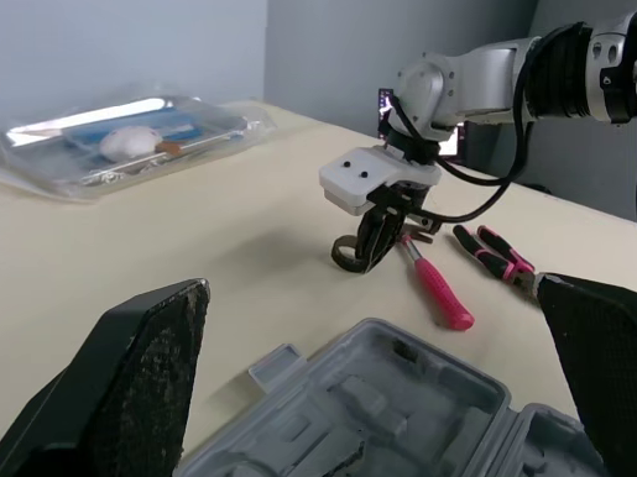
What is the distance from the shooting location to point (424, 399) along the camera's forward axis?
12.23 inches

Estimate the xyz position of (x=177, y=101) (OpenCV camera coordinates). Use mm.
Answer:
(-226, -219, 793)

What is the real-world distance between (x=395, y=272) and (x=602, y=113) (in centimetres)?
22.4

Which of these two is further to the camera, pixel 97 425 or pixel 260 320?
pixel 260 320

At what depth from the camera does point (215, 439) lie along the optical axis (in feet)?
0.858

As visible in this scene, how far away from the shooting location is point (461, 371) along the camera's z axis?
33.2 centimetres

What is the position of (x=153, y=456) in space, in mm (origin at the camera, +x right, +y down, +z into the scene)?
(-24, 33, 72)

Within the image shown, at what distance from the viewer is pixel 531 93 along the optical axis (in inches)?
12.92

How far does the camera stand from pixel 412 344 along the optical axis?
1.157 ft

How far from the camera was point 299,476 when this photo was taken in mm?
252

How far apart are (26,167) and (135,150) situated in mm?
119

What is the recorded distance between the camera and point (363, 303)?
0.415 metres

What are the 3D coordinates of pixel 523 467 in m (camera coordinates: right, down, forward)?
(0.119, 0.133, 0.274)

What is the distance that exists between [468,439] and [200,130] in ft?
1.876

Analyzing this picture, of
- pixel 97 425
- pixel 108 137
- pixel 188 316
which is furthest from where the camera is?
pixel 108 137

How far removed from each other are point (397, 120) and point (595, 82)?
14.8cm

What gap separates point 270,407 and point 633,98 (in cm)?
28.9

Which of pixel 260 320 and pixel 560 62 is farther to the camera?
pixel 260 320

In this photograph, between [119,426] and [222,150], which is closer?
[119,426]

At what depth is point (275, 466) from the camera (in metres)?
0.255

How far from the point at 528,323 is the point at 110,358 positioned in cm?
41.4

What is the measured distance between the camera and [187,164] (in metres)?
0.644

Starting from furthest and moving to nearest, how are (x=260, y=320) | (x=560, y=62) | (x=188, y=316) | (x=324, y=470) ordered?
(x=260, y=320) → (x=560, y=62) → (x=324, y=470) → (x=188, y=316)
